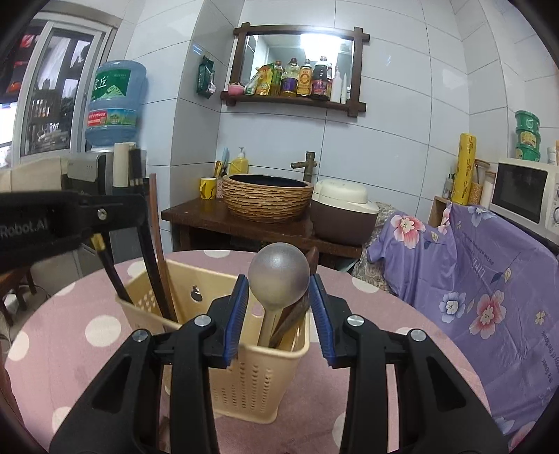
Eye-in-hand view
Prompt: Could you work out the distance between the surface at (267, 152) and the spoon located at (278, 276)? A rough figure will do.
Response: About 106 cm

Prompt: Report the depth value at the spoon located at (278, 276). A rough figure will do.
Response: About 13 cm

Prompt: closer one? the surface at (432, 283) / the surface at (396, 203)
Response: The surface at (432, 283)

Prompt: What is the depth value of the surface at (267, 152)? A rough figure will do.
Response: About 110 cm

Prompt: Next, the distance between the surface at (253, 119) and the surface at (396, 203). A rough figure will do.
Response: About 90 cm

Prompt: Give the depth of the surface at (253, 119) relative to the camera. A rough figure will do.
Response: About 106 cm

Prompt: Which of the surface at (407, 97) and the surface at (311, 383) is the camera farther from?
Response: The surface at (407, 97)

Prompt: How long would a straight line from the surface at (432, 283) to the surface at (311, 383) be? A rough figure will do.
Response: About 65 cm

